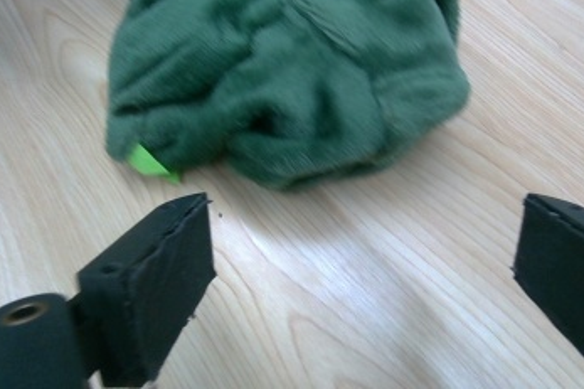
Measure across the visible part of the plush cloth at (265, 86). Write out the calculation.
True size ≈ 14.7 cm
Endpoints: (110, 86), (468, 86)
Apparent size = 468 - 110 = 358 px
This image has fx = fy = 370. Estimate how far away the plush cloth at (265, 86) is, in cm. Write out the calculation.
Depth = focal length × true size / apparent size = 370 × 14.7 / 358 = 15.2 cm
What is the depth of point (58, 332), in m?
0.05
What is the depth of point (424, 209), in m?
0.16
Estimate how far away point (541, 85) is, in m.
0.20
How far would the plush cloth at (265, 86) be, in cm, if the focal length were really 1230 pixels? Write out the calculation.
Depth = focal length × true size / apparent size = 1230 × 14.7 / 358 = 50.5 cm
